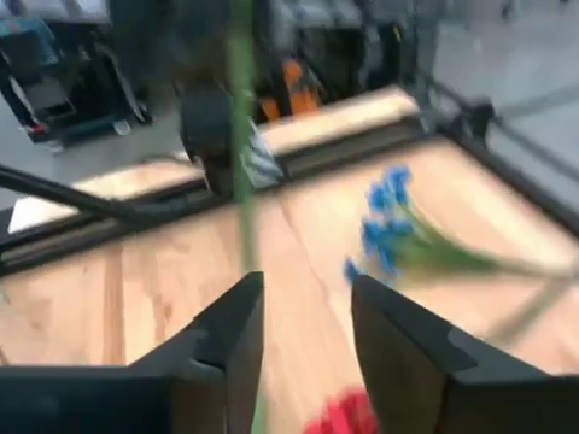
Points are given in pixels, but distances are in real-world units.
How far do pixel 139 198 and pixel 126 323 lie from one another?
0.695 ft

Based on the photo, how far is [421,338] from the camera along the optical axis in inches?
2.74

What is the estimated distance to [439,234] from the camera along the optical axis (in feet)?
1.556

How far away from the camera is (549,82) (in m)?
2.379

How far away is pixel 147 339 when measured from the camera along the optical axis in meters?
0.435

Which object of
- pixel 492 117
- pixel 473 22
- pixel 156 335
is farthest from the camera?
pixel 473 22

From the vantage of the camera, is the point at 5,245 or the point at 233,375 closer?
the point at 233,375

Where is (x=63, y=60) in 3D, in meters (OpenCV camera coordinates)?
(-1.354, -0.935, 2.271)

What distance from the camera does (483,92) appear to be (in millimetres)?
2397

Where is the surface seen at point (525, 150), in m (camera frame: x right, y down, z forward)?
(1.154, -0.328, 1.954)

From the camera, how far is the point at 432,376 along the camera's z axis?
6.3 cm

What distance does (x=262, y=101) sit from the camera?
5.806ft

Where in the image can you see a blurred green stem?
(241,121)

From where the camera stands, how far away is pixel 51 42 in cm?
207.3

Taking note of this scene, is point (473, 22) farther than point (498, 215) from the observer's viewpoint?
Yes

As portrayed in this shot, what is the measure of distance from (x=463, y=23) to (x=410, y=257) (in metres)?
3.417

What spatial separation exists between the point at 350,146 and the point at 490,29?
3109 millimetres

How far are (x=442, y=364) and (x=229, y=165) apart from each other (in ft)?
1.693
